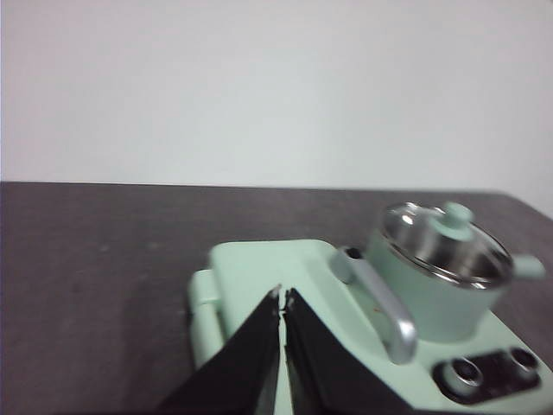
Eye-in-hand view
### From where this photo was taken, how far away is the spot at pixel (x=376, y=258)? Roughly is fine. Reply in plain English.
The camera sees the spot at pixel (x=376, y=258) at a depth of 46 centimeters.

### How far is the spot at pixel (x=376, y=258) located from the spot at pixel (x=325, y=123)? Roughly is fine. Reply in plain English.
The straight-line distance between the spot at pixel (x=376, y=258) and the spot at pixel (x=325, y=123) is 42 centimeters.

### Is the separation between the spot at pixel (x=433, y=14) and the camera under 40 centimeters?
nope

